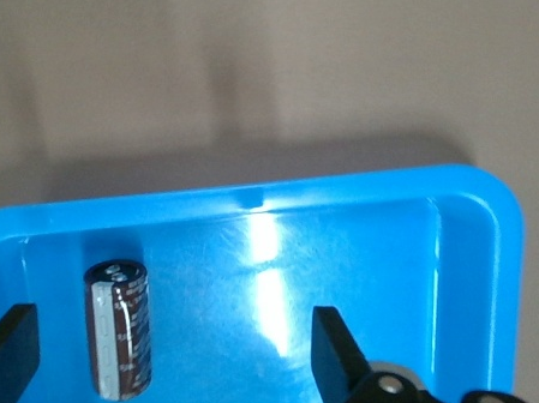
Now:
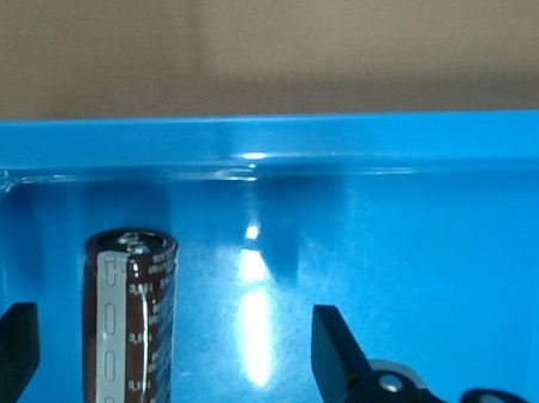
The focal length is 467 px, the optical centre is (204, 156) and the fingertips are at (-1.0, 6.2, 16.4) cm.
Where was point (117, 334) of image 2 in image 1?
[109, 335]
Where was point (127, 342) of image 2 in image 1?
[117, 340]
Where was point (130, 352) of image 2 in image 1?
[119, 346]
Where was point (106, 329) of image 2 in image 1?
[101, 332]
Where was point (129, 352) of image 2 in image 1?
[118, 346]
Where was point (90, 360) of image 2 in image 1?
[93, 353]
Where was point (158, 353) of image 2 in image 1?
[138, 345]
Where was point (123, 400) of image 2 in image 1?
[117, 377]
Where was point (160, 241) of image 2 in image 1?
[134, 270]
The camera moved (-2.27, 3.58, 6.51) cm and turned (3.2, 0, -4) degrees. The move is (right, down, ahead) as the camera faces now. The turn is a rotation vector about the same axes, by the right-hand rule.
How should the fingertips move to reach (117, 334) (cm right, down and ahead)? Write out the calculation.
In image 1: (109, 335)
Lens distortion: small
With the camera's turn undone = (109, 335) rotated by (-3.2, 0, 4) degrees = (93, 358)
Parallax in x = 93 - 117 = -24 px
Pixels from centre = 93 - 204 = -111 px
Depth = (focal length · move right - pixels from centre · move ahead) / parallax = (467 · (-2.27) - (-111) · 6.51) / (-24) = (-1060.09 - (-722.61)) / (-24) = -337.48 / (-24) = 14.1 cm
Right of the camera = (x - centre x) · depth / focal length = (117 - 204) · 14.1 / 467 = -2.6 cm
Down from the camera = (y - centre y) · depth / focal length = (334 - 156) · 14.1 / 467 = 5.4 cm
Offset = (right, down, depth) - fingertips = (-2.6, 5.4, 14.1) - (-1.0, 6.2, 16.4) = (-1.6, -0.8, -2.3) cm
If I closed now, would that point be between the fingertips? maybe
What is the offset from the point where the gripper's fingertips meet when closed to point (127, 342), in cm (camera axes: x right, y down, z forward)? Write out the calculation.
In image 1: (117, 340)
Lens distortion: small
With the camera's turn undone = (117, 340) rotated by (-3.2, 0, 4) degrees = (101, 364)
Parallax in x = 101 - 127 = -26 px
Pixels from centre = 101 - 204 = -103 px
Depth = (focal length · move right - pixels from centre · move ahead) / parallax = (467 · (-2.27) - (-103) · 6.51) / (-26) = (-1060.09 - (-670.53)) / (-26) = -389.56 / (-26) = 15.0 cm
Right of the camera = (x - centre x) · depth / focal length = (127 - 204) · 15.0 / 467 = -2.5 cm
Down from the camera = (y - centre y) · depth / focal length = (342 - 156) · 15.0 / 467 = 6.0 cm
Offset = (right, down, depth) - fingertips = (-2.5, 6.0, 15.0) - (-1.0, 6.2, 16.4) = (-1.5, -0.2, -1.4) cm
If I closed now, would that point be between the fingertips? yes
